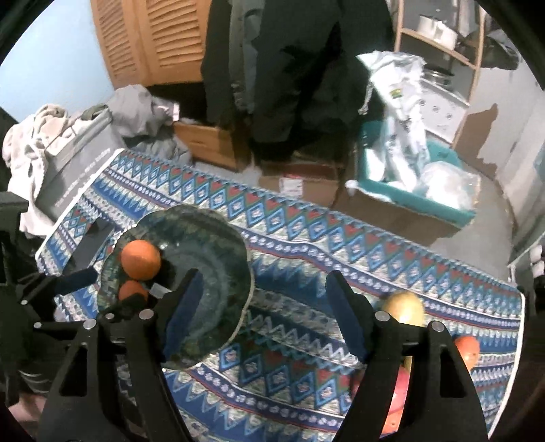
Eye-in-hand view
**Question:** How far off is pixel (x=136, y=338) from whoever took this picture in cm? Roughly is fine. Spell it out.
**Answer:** six centimetres

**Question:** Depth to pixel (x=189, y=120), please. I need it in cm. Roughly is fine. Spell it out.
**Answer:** eighty-four centimetres

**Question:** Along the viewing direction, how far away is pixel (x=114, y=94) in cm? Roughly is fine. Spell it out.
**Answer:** fifty-eight centimetres

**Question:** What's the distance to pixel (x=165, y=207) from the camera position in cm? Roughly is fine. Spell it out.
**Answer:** thirty-seven centimetres

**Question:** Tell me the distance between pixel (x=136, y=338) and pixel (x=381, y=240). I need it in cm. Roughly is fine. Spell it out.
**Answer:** thirty-two centimetres

